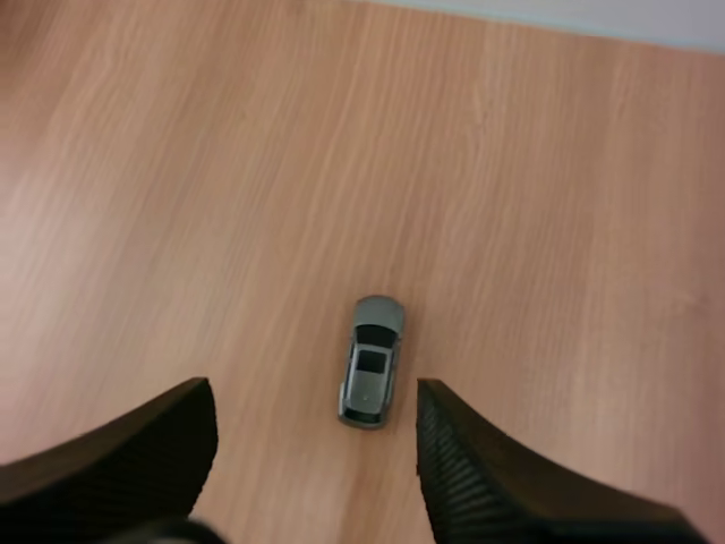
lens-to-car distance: 22.7 cm
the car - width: 2.5 cm
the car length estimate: 6.6 cm
